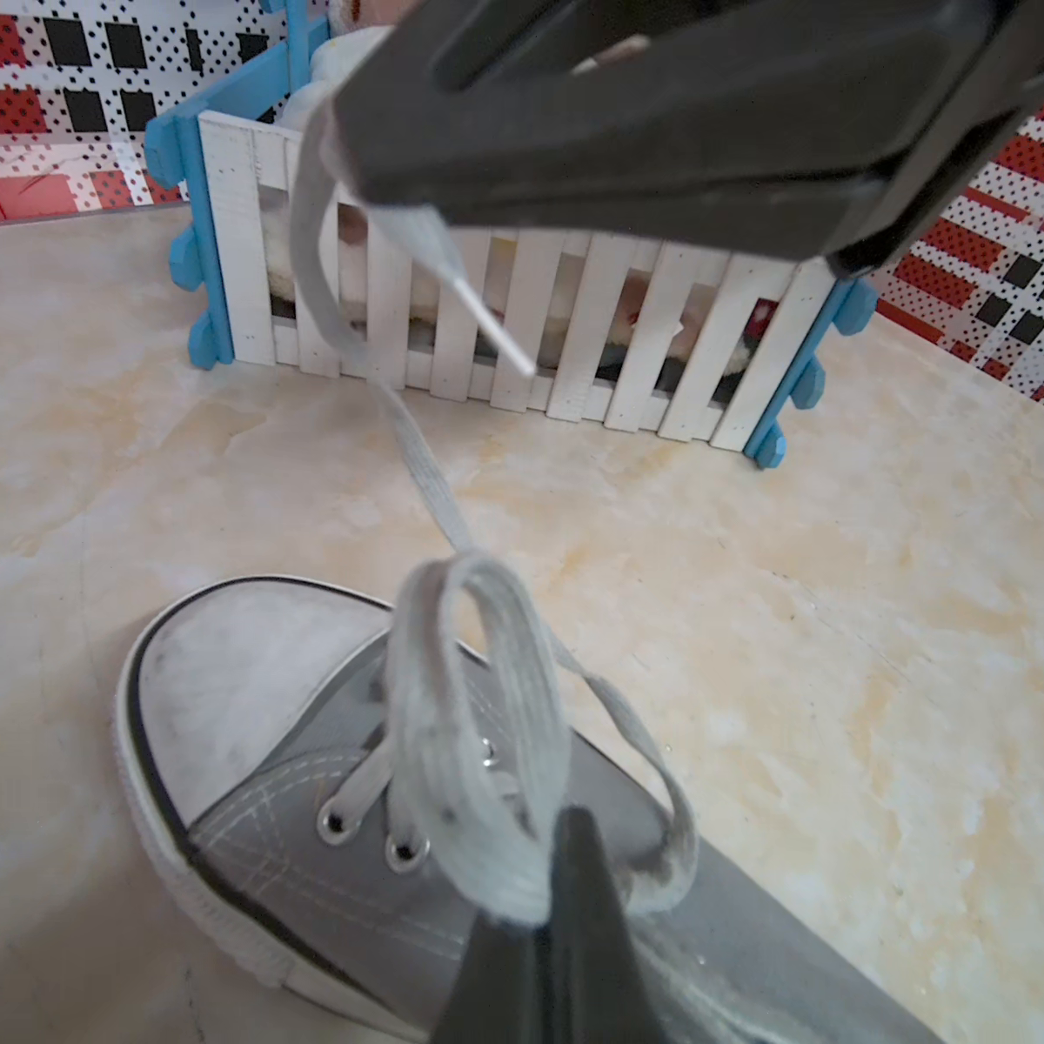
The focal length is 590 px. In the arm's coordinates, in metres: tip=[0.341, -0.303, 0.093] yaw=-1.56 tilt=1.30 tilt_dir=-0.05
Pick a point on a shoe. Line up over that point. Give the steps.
Shoe: at (292, 860)
Spot straight below the gripper: (478, 975)
Gap right in the image ≈ -0.046 m
Gap up in the image ≈ 0.009 m
Image right, in the arm's axes = (cos(yaw), sin(yaw)) = (cos(-1.56), sin(-1.56)) = (0.011, -1.000)
Image up, in the arm's axes = (-sin(yaw), cos(yaw)) = (1.000, 0.011)
Move = gap right × image right + gap up × image up = -0.046 × (0.011, -1.000) + 0.009 × (1.000, 0.011) = (0.008, 0.046) m
Goal = tip + move = (0.341, -0.303) + (0.008, 0.046) = (0.349, -0.257) m
Distance to move = √(0.008² + 0.046²) = 0.047 m
Lined up before the move (within 0.02 m)? 0.047 ≥ 0.02, so no
